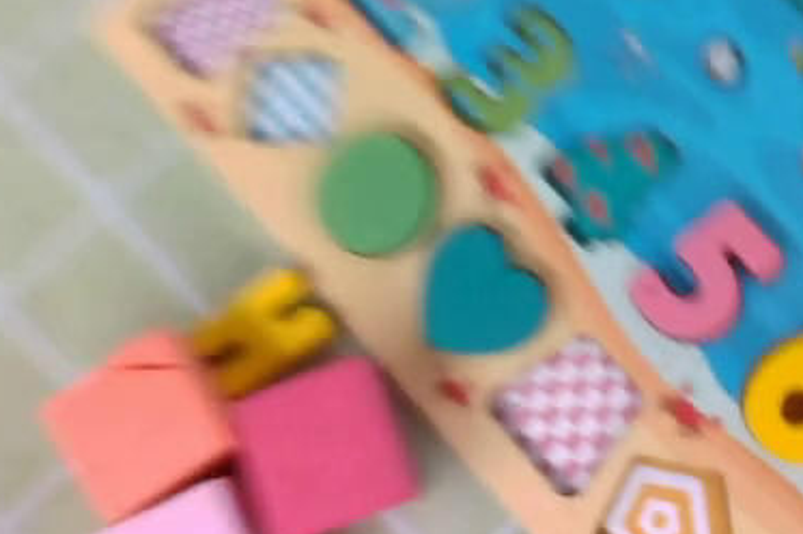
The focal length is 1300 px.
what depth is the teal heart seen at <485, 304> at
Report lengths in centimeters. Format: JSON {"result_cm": 36.4}
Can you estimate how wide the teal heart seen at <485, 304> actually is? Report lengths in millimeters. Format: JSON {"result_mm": 33}
